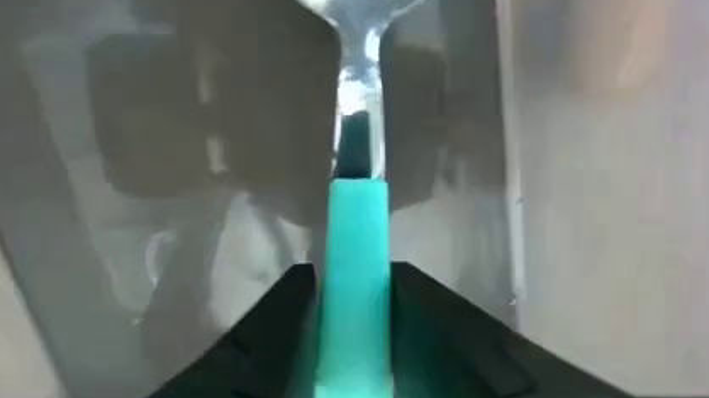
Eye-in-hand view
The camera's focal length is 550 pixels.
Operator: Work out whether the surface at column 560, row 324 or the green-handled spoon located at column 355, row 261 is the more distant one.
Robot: The surface at column 560, row 324
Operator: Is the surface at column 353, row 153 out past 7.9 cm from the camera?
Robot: Yes
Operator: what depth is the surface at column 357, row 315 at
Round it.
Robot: 9 cm
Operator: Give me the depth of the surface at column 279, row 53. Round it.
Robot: 11 cm
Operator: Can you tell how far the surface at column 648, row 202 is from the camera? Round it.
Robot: 13 cm
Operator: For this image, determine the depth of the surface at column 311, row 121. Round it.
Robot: 12 cm
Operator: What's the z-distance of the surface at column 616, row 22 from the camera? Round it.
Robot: 11 cm
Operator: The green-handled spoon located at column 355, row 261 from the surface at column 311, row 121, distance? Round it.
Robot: 4 cm
